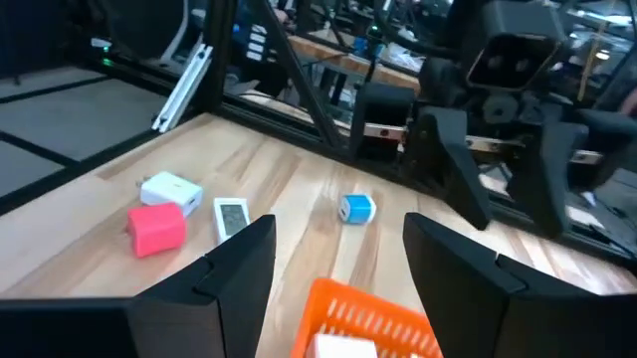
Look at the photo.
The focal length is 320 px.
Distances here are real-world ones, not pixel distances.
- Give an estimate of the distance between pixel x=153, y=145 and pixel x=268, y=171. Tell me briefly.
- It comes to 15.1cm.
- Based on this photo, what's the distance between pixel x=242, y=315 and pixel x=541, y=200? Tell me briefly.
- About 18.8cm.
- Which of pixel x=473, y=172 and pixel x=215, y=37 is at the front, depth-wise? Tell me briefly.
- Looks like pixel x=473, y=172.
- hey which is further back, pixel x=153, y=145 or pixel x=513, y=178
Tell me briefly.
- Looks like pixel x=153, y=145.
